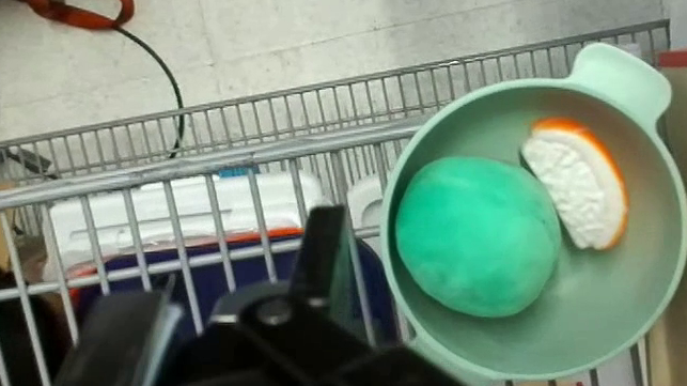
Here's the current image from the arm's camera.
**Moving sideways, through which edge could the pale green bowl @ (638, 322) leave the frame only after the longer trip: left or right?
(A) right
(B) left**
B

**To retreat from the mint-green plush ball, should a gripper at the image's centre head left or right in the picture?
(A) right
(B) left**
B

